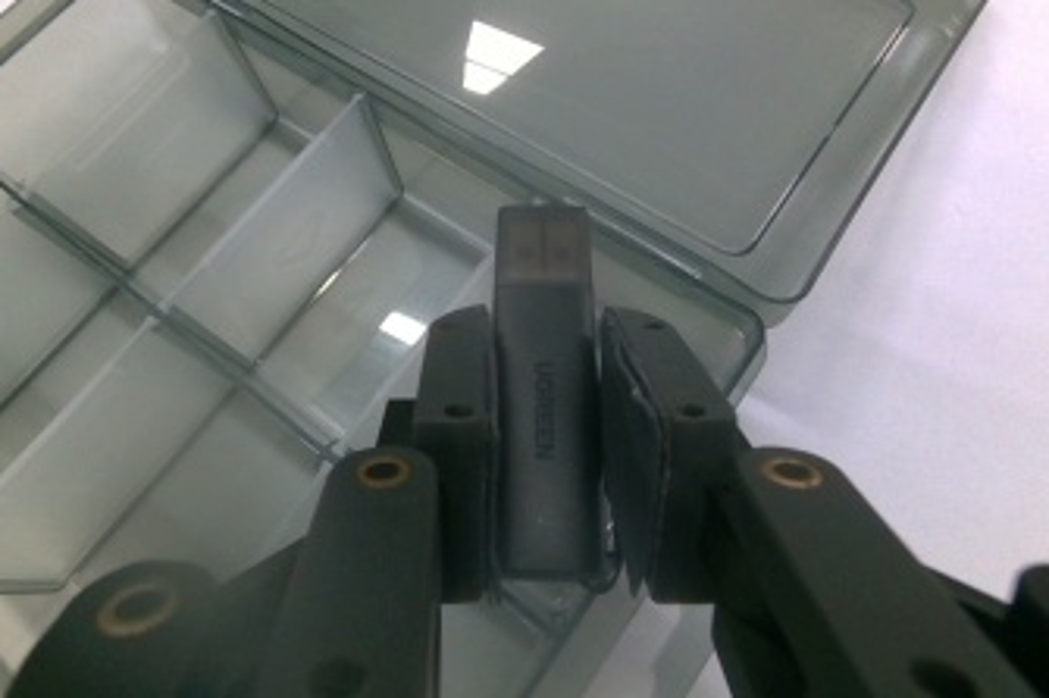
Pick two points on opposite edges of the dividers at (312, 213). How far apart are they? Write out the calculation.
Actual size ≈ 5.8 cm
Opposite edges: (211, 329), (378, 139)
Size in pixels = √((378 − 211)² + (329 − 139)²) = 253 px
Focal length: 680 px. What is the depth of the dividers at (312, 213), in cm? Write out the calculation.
Distance from the camera = focal length × actual size ÷ size in pixels = 680 × 5.8 ÷ 253 = 15.6 cm
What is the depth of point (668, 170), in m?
0.179
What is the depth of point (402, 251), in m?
0.179
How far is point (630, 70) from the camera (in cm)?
19.2
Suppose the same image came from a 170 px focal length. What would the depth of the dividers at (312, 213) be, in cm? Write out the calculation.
Distance from the camera = focal length × actual size ÷ size in pixels = 170 × 5.8 ÷ 253 = 3.9 cm
